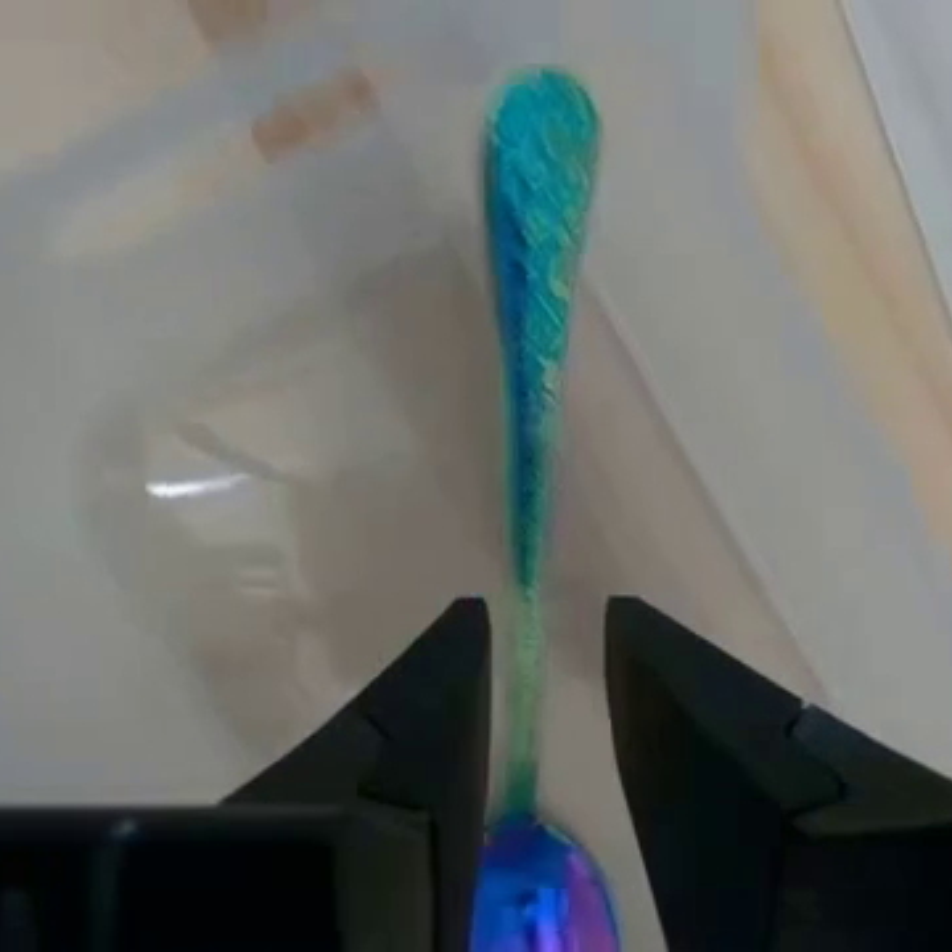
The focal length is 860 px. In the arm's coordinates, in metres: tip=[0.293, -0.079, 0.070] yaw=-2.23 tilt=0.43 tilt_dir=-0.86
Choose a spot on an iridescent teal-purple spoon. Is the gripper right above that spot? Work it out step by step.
Iridescent teal-purple spoon: pixel (535, 239)
Where the gripper would land: (494, 592)
Error right in the image ~ 0.001 m
Error up in the image ~ 0.062 m
Image right, in the arm's axes = (cos(yaw), sin(yaw)) = (cos(-2.23), sin(-2.23)) = (-0.612, -0.790)
Image up, in the arm's axes = (-sin(yaw), cos(yaw)) = (0.790, -0.612)
Move = error right * image right + error up * image up = 0.001 * (-0.612, -0.790) + 0.062 * (0.790, -0.612) = (0.048, -0.039) m
New position = tip + move = (0.293, -0.079) + (0.048, -0.039) = (0.341, -0.118) m
Length of the move = sqrt(0.048**2 + (-0.039)**2) = 0.062 m
Lined up (within 0.02 m)? 0.062 >= 0.02, so no
